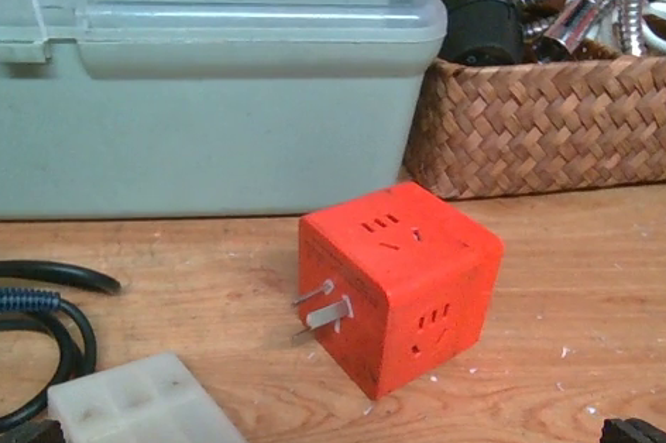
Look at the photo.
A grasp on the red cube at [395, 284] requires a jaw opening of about 8 centimetres.
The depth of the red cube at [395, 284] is 19 centimetres.
